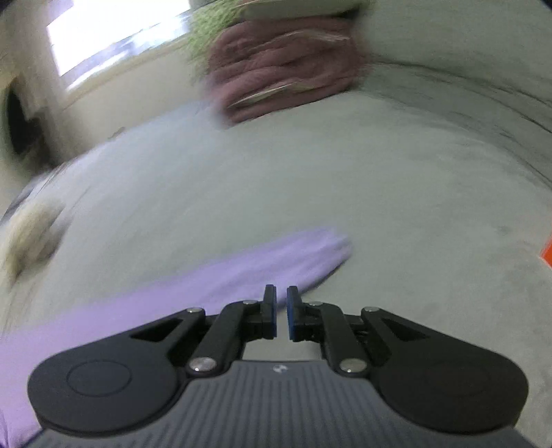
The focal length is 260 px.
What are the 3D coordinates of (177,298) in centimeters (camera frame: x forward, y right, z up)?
(25.5, -10.9, -7.5)

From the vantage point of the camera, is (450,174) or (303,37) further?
(303,37)

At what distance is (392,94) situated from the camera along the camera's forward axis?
0.56 metres

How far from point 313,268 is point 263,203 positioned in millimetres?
138

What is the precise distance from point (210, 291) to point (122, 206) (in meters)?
0.34

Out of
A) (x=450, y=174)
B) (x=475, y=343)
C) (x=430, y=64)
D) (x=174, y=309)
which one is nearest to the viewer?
(x=475, y=343)

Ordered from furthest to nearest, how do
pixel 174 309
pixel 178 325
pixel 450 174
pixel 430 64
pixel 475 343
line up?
pixel 430 64, pixel 450 174, pixel 174 309, pixel 475 343, pixel 178 325

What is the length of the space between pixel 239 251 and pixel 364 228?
0.14 meters

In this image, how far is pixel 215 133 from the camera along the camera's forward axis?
26.04 inches

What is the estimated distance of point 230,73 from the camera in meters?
0.63

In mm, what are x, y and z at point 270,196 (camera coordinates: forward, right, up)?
(365, -10, 47)

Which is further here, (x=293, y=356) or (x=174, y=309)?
(x=174, y=309)

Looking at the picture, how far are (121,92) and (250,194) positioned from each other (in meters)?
2.28

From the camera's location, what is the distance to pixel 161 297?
26.1 cm

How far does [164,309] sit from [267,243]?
5.45 inches

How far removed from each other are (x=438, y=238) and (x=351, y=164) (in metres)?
0.19

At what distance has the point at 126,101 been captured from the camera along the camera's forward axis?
182.2 centimetres

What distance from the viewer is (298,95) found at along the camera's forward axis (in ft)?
2.25

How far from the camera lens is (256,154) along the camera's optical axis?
1.587 feet

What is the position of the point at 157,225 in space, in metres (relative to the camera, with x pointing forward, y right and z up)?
(0.376, -0.191, 0.007)

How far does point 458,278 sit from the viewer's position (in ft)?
0.66

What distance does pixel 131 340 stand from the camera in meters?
0.06

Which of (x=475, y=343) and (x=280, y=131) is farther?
(x=280, y=131)
